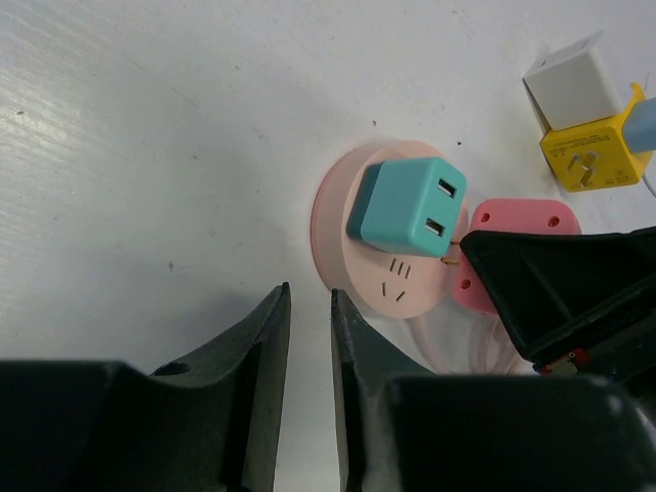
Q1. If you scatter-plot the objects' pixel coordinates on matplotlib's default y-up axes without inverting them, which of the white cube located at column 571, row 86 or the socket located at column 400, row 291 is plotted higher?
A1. the socket

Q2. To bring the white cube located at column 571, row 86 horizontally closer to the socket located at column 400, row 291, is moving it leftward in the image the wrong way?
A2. no

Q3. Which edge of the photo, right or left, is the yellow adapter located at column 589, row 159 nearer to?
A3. right

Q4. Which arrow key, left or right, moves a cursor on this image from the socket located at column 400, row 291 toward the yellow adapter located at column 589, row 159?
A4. right

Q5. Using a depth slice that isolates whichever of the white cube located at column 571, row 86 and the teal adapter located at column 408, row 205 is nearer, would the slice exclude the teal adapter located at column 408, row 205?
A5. no

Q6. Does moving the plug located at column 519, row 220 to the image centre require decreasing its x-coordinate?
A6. yes

